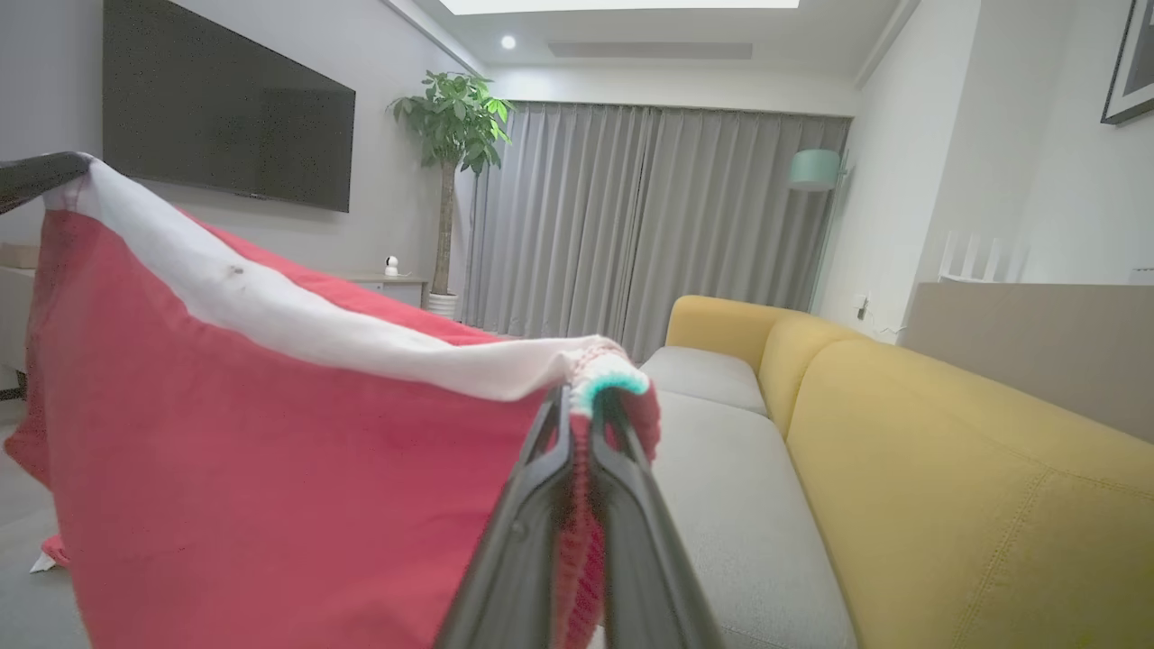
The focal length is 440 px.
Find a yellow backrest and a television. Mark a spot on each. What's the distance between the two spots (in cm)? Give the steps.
Yellow backrest: at (979, 494), depth ~ 50.2 cm
Television: at (226, 118), depth ~ 197.4 cm
Offset in the image plane ~ 244.2 cm
Depth offset = 197.4 - 50.2 = 147.2 cm
Straight-line distance = sqrt(offset in the image plane**2 + depth offset**2) = sqrt(244.2**2 + 147.2**2) = 285.1 cm
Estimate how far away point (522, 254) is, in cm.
411.8
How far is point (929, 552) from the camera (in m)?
0.549
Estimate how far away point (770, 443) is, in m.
1.261
